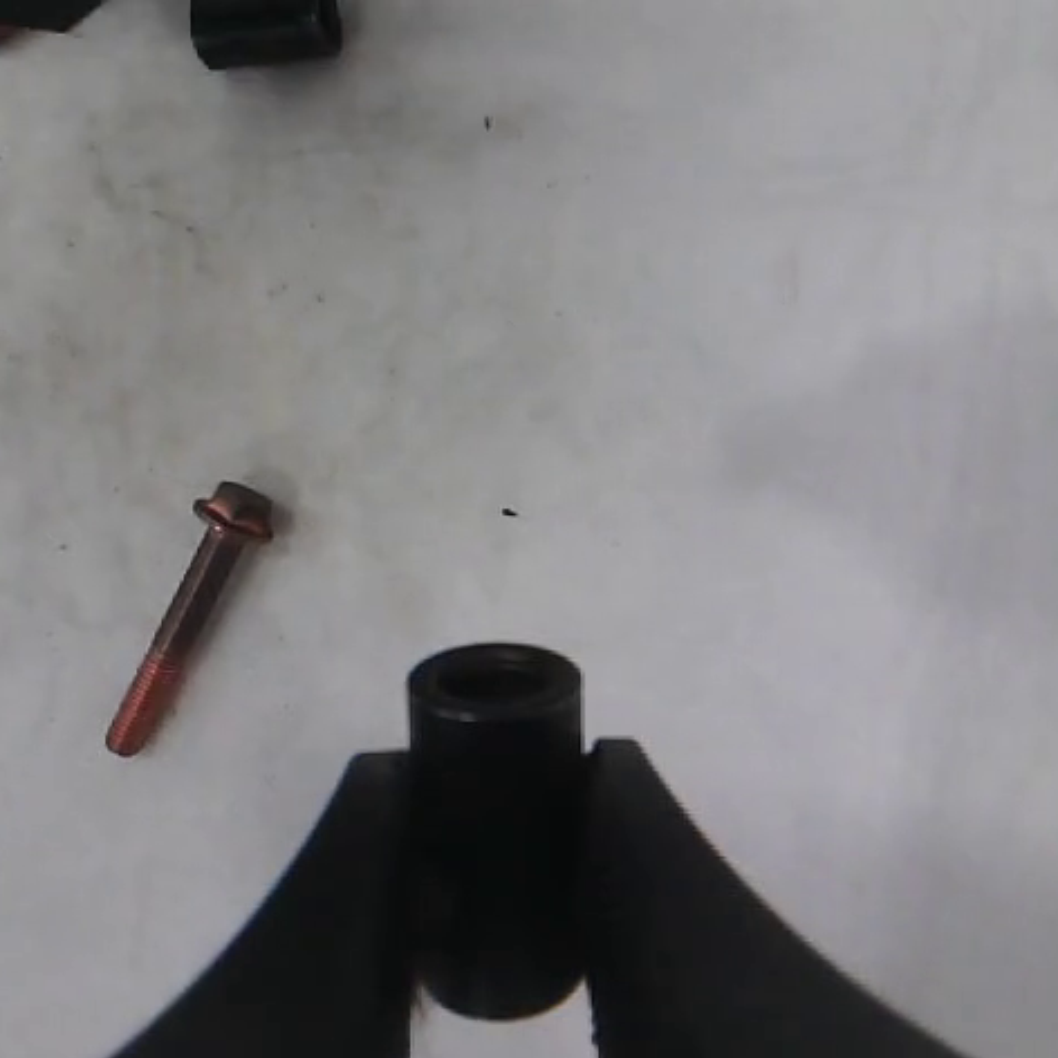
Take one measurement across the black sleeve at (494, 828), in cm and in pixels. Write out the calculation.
Physical size ≈ 3.7 cm
Endpoints: (488, 1018), (501, 644)
Size in the image = sqrt((501 - 488)^2 + (1018 - 644)^2) = 374 px
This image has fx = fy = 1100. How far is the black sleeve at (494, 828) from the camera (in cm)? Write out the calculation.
Distance = focal length * physical size / size in the image = 1100 * 3.7 / 374 = 10.9 cm
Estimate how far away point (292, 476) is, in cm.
27.3
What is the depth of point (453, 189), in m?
0.265
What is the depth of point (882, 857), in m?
0.240
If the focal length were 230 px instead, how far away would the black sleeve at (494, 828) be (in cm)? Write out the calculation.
Distance = focal length * physical size / size in the image = 230 * 3.7 / 374 = 2.3 cm
